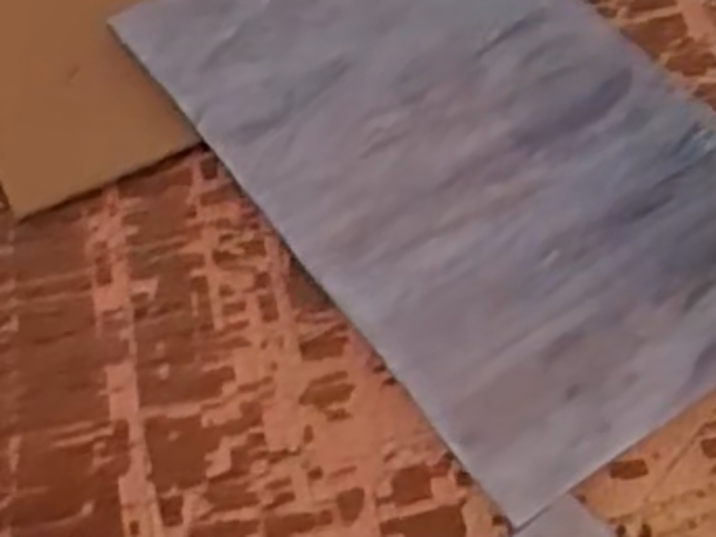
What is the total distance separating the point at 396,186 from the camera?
0.276 m

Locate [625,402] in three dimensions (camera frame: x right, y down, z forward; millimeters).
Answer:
(58, 29, 248)

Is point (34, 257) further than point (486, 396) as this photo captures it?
Yes

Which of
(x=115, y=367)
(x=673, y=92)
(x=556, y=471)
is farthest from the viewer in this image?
(x=673, y=92)

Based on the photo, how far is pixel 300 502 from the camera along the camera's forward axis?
0.242 m

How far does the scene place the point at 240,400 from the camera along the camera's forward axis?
10.09 inches

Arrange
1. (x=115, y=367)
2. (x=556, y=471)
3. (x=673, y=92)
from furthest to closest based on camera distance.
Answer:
(x=673, y=92), (x=115, y=367), (x=556, y=471)

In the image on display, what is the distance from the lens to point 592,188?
0.274 meters

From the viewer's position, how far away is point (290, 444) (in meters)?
0.250

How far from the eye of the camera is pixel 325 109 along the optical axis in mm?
291

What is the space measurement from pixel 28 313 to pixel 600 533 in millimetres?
138

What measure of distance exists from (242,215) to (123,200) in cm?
3.0

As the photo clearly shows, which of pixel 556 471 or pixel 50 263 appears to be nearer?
pixel 556 471

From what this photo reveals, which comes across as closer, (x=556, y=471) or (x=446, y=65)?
(x=556, y=471)

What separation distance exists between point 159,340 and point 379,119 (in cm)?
7.7

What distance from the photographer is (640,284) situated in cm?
26.2

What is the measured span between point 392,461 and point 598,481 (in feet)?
0.143

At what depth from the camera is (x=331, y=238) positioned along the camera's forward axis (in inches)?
10.56

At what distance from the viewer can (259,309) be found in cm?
27.0

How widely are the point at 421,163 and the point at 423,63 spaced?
3.3cm

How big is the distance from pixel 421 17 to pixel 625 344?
0.107 metres

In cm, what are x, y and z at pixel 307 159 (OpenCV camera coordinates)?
(-1.2, -2.6, 28.1)

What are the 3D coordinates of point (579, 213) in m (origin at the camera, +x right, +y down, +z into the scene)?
(0.052, -0.013, 0.271)
